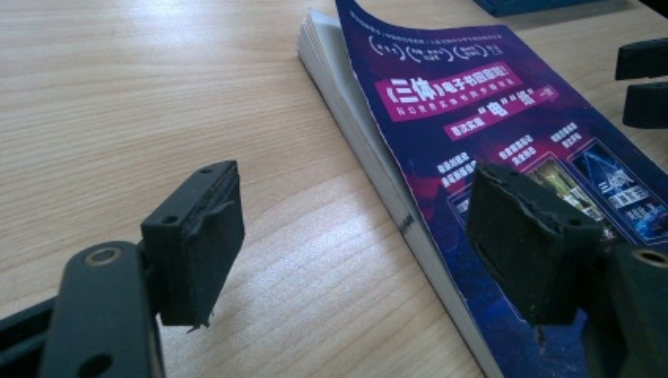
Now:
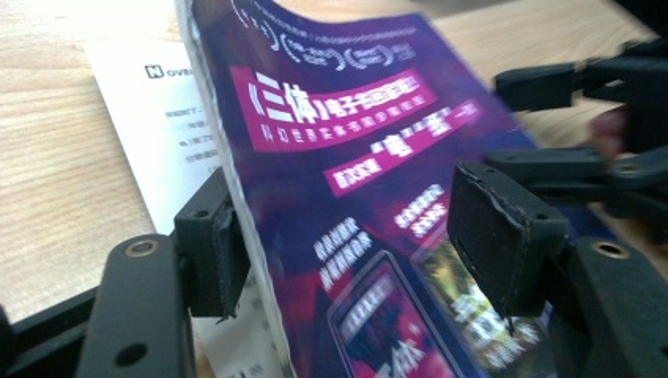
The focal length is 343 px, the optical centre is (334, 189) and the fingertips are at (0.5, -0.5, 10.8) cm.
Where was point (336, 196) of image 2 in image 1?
[452, 140]
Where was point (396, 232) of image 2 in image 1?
[499, 161]
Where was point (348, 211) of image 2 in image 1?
[462, 149]
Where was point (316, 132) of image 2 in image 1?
[436, 104]
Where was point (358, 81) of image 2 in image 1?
[464, 67]
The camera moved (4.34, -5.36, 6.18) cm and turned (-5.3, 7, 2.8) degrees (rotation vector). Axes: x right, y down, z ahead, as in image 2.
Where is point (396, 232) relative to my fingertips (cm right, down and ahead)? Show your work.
In image 1: (499, 161)
Lens distortion: small
Corrected for the turn = (499, 161) rotated by (5.3, -7, -2.8) degrees = (449, 124)
Parallax in y = 124 - 232 = -108 px
Pixels from centre = 124 - 189 = -65 px
Depth = (focal length * move down - pixels from centre * move ahead) / parallax = (343 * (-5.36) - (-65) * 6.18) / (-108) = (-1838.48 - (-401.7)) / (-108) = -1436.78 / (-108) = 13.3 cm
Right of the camera = (x - centre x) * depth / focal length = (396 - 334) * 13.3 / 343 = 2.4 cm
Down from the camera = (y - centre y) * depth / focal length = (232 - 189) * 13.3 / 343 = 1.7 cm
From the fingertips = (right, down, depth) - fingertips = (2.4, 1.7, 13.3) - (0.5, -0.5, 10.8) = (1.9, 2.2, 2.5) cm
Between the fingers? no
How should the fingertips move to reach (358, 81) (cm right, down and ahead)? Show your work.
In image 1: (464, 67)
Lens distortion: small
Corrected for the turn = (464, 67) rotated by (5.3, -7, -2.8) degrees = (415, 30)
Parallax in x = 415 - 358 = 57 px
Pixels from centre = 415 - 334 = 81 px
Depth = (focal length * move right - pixels from centre * move ahead) / parallax = (343 * 4.34 - 81 * 6.18) / 57 = (1488.62 - 500.58) / 57 = 988.04 / 57 = 17.3 cm
Right of the camera = (x - centre x) * depth / focal length = (358 - 334) * 17.3 / 343 = 1.2 cm
Down from the camera = (y - centre y) * depth / focal length = (81 - 189) * 17.3 / 343 = -5.4 cm
From the fingertips = (right, down, depth) - fingertips = (1.2, -5.4, 17.3) - (0.5, -0.5, 10.8) = (0.7, -4.9, 6.5) cm
Between the fingers? no
